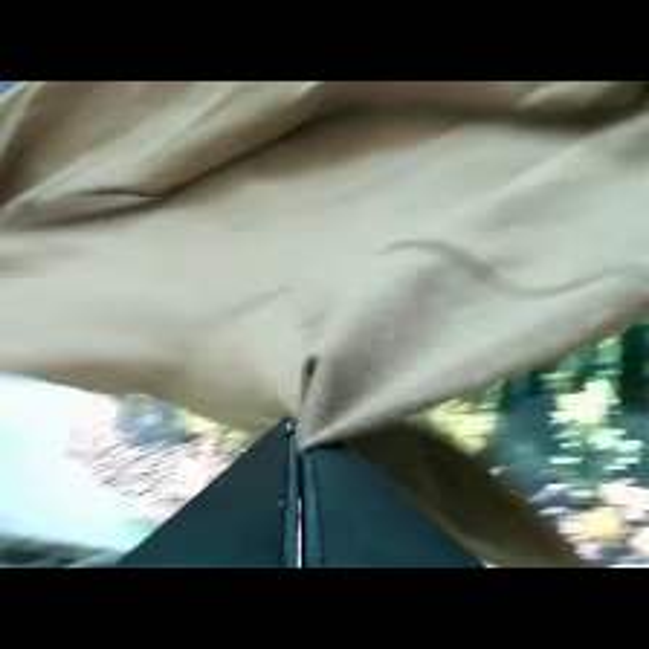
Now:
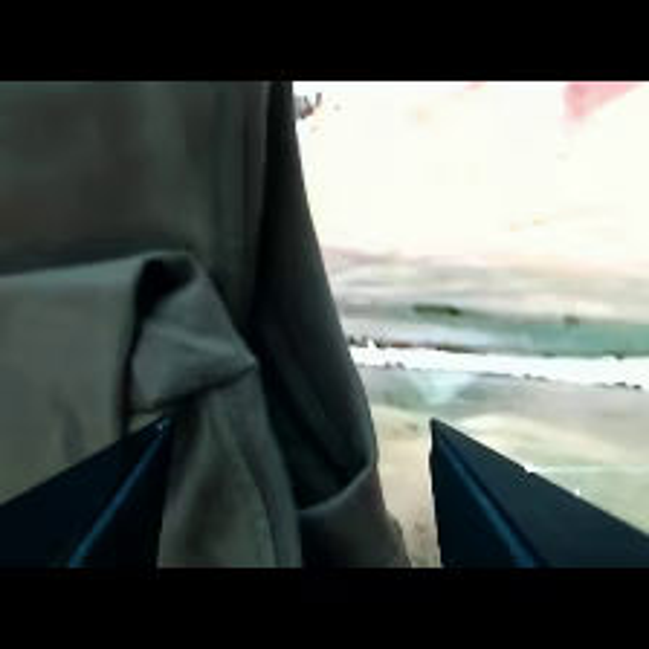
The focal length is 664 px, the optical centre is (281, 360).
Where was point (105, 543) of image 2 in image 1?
on the gripper
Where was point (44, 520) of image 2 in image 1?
on the gripper
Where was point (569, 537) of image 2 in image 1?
on the gripper
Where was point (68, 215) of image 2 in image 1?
out of view
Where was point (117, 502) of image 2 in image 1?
on the gripper
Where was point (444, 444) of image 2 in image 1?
on the gripper
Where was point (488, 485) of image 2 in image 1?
on the gripper
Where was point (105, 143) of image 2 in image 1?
out of view
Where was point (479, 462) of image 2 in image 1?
on the gripper
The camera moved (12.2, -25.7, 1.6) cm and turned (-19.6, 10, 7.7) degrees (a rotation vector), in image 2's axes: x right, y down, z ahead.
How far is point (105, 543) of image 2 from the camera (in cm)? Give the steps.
Same point in image 1: it moves with the camera, so can't triangulate
Depth by eye ~ 12.4 cm
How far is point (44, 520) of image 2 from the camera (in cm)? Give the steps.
Same point in image 1: it moves with the camera, so can't triangulate
Depth by eye ~ 11.0 cm
